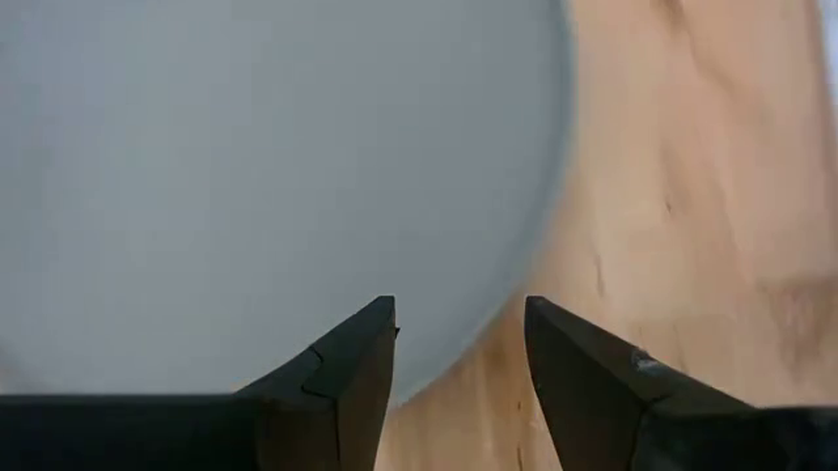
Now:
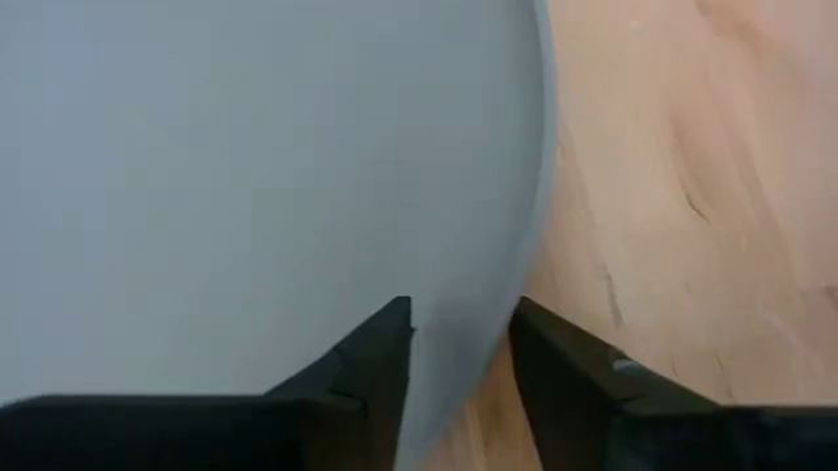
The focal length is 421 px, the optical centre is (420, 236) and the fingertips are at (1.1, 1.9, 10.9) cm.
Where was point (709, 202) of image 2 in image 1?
[681, 203]
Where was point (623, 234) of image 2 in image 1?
[615, 230]
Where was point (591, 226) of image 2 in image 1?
[590, 221]
